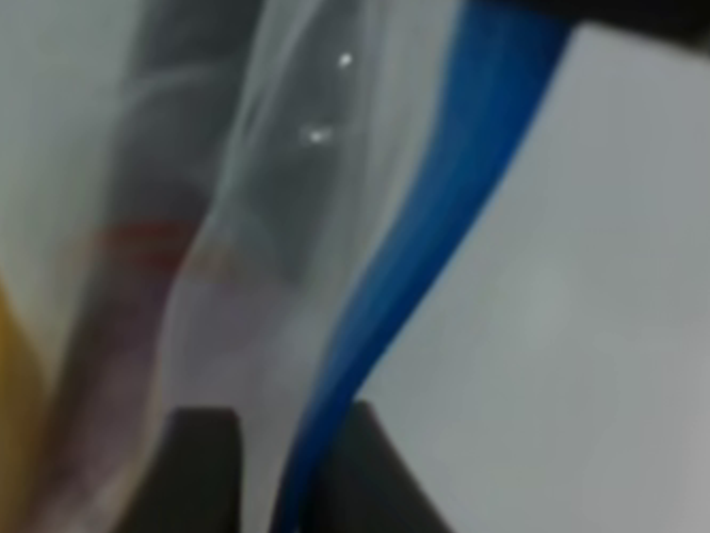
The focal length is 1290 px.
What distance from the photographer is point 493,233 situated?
0.895ft

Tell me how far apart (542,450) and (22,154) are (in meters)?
0.15

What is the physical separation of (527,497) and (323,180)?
0.267 feet

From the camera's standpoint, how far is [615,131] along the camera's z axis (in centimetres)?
27.0

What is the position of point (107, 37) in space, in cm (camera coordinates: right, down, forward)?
(-6.4, -5.9, 32.7)

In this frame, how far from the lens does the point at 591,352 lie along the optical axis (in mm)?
258

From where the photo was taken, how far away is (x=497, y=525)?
25.5 centimetres

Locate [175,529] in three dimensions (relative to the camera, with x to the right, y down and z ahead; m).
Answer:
(-0.013, 0.020, 0.097)

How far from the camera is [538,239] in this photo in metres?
0.27

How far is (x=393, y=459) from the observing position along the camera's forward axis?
111 mm

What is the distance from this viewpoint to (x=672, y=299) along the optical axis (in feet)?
0.84

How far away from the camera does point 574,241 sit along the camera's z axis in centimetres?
26.6

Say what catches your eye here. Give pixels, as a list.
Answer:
- blue seal strip (455,171)

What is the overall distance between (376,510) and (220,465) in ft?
0.05
